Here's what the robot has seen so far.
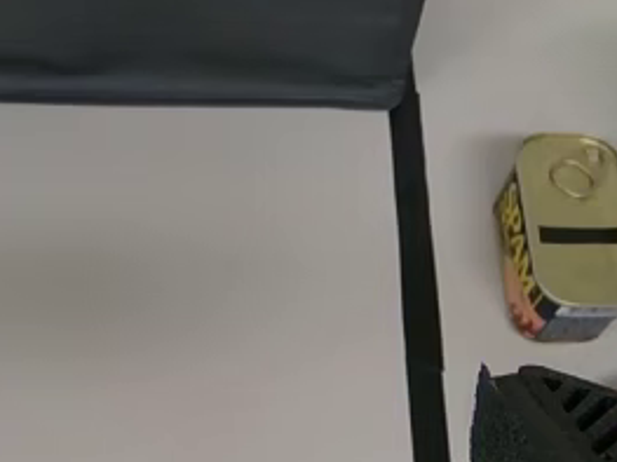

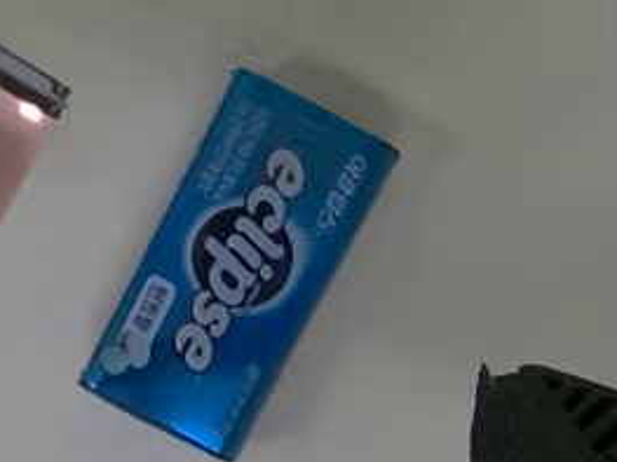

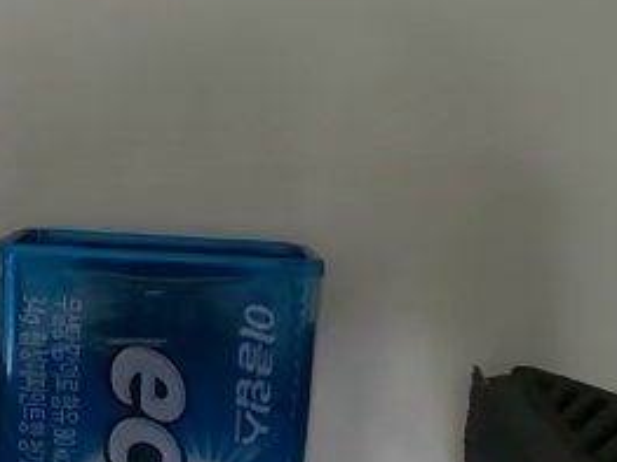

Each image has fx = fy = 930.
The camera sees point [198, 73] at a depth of 12.5 centimetres.
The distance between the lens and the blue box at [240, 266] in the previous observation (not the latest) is 19.6 centimetres.
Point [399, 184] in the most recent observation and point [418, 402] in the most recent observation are 3.1 centimetres apart.
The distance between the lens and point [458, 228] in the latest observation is 13.1 centimetres.
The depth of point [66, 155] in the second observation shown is 21.5 centimetres.
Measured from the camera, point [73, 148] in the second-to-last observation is 21.5 centimetres away.
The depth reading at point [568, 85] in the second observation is 22.3 centimetres.
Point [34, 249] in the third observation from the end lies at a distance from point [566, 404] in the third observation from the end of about 42.5 centimetres.
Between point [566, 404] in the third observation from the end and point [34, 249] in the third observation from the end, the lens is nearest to point [566, 404] in the third observation from the end.
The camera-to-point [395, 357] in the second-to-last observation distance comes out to 22.0 centimetres.
